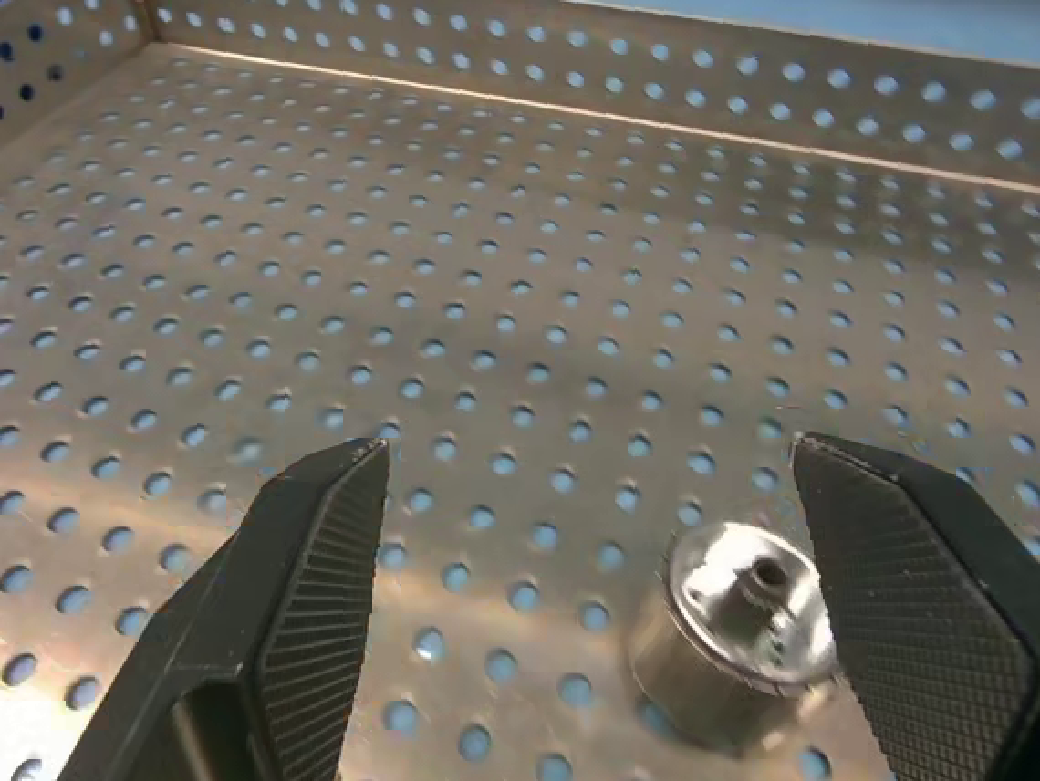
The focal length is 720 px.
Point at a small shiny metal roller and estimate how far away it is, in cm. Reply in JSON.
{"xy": [730, 645], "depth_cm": 12.6}
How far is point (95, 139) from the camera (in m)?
0.293
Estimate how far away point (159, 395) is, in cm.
20.7
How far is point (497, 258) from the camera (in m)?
0.249
